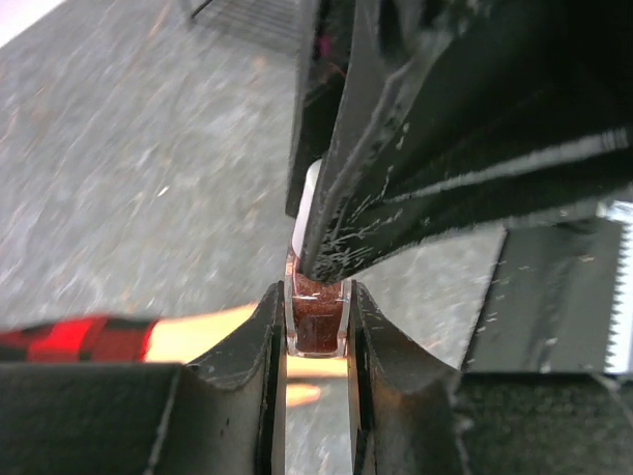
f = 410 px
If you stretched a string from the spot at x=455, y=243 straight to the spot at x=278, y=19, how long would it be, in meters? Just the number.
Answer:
0.418
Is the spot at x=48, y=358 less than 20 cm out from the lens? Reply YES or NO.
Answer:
NO
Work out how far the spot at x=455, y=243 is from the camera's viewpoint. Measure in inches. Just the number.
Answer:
16.4
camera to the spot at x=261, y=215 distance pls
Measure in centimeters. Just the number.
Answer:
43.4
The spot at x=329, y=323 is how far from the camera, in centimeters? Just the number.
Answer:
12.3
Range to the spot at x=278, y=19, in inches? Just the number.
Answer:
23.3
